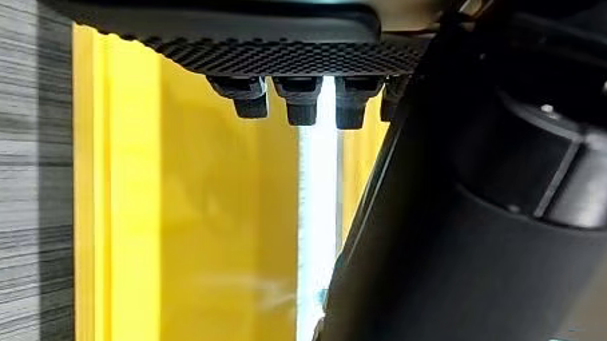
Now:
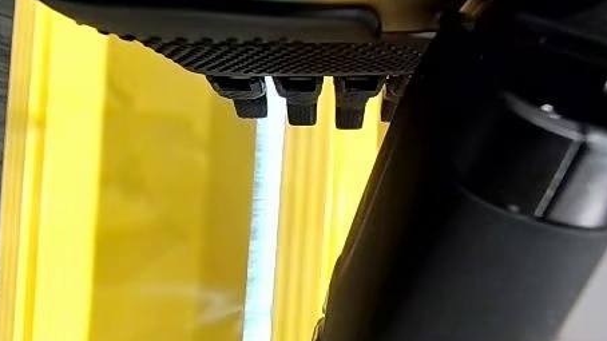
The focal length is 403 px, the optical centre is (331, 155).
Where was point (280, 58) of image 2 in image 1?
on the gripper
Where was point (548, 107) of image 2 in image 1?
on the gripper
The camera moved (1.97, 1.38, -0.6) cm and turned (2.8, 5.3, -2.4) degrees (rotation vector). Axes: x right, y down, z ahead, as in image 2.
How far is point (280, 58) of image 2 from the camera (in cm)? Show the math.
Same point in image 1: it moves with the camera, so can't triangulate
Depth by eye ≈ 9.1 cm
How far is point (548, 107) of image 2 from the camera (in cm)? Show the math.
Same point in image 1: it moves with the camera, so can't triangulate
Depth by eye ≈ 6.0 cm
